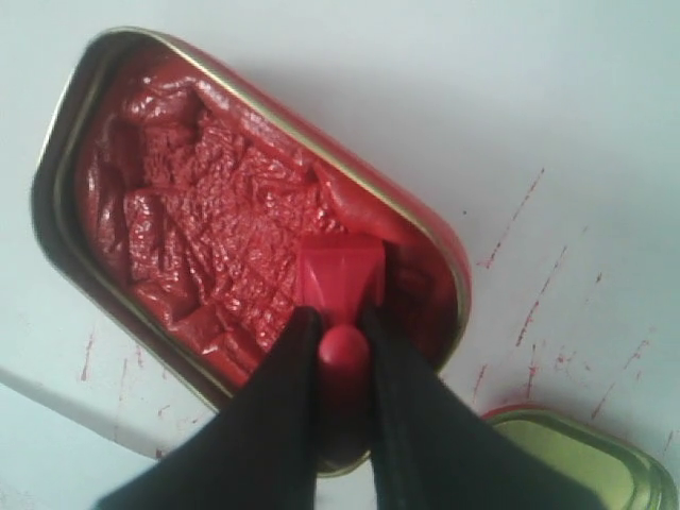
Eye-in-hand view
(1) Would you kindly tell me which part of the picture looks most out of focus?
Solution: The gripper at the bottom
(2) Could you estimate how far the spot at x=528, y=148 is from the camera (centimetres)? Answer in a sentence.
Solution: It's about 17.9 centimeters away.
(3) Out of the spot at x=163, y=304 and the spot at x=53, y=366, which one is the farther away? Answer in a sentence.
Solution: The spot at x=53, y=366, it's more distant.
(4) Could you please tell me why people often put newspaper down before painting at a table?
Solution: It protects the table from drips and spills.
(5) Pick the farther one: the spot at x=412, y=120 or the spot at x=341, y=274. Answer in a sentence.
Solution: The spot at x=412, y=120 is the farther one.
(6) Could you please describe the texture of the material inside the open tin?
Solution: It is glossy and heavily wrinkled, with many folds and creases.
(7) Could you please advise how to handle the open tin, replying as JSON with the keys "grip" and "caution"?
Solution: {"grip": "hold it by its outer sides and keep it level", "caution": "avoid touching the contents, as they may stain"}
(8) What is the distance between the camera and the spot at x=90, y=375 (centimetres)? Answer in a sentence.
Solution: The spot at x=90, y=375 sits about 19.7 centimeters away.
